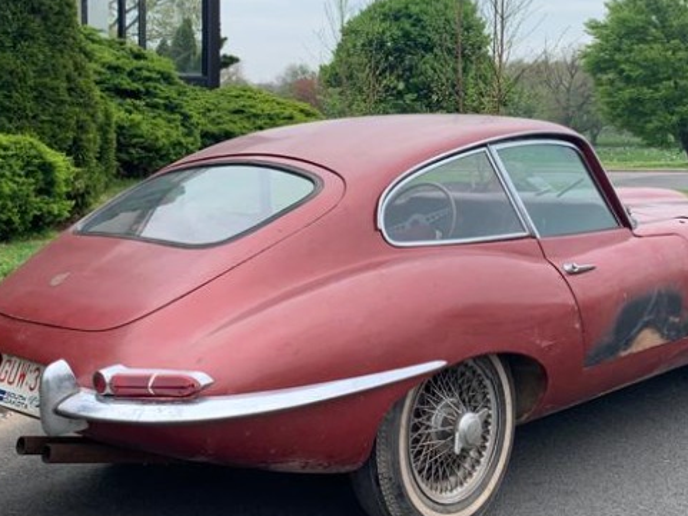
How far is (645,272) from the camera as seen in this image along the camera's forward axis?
4.25 metres

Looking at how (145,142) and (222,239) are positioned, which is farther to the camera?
(145,142)

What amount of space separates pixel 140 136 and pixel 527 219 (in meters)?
8.97

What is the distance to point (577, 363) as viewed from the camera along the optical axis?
3.91 m

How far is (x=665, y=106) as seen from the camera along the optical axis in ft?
153

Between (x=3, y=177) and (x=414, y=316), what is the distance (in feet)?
20.8

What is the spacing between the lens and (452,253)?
3661 mm

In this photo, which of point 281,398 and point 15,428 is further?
point 15,428

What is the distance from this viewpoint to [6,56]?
10119 mm

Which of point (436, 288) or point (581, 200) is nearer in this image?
point (436, 288)

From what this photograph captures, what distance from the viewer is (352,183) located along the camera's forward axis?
3614mm

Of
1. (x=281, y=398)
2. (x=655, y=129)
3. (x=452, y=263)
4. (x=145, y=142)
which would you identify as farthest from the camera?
(x=655, y=129)

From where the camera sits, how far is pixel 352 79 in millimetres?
14004

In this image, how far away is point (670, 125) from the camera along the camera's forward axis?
46547mm

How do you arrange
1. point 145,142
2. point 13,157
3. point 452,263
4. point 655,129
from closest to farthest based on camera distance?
point 452,263 → point 13,157 → point 145,142 → point 655,129

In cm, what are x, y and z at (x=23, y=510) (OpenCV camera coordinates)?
(-114, 90, 392)

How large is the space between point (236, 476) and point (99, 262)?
113 centimetres

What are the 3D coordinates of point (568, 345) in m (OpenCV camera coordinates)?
(0.81, 0.31, 3.84)

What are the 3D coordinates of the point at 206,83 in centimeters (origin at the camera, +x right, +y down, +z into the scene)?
(-222, -282, 1695)

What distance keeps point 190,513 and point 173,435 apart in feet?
3.22

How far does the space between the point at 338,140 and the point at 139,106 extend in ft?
31.0

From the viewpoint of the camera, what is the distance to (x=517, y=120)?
4378mm

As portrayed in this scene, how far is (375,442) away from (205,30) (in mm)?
14196
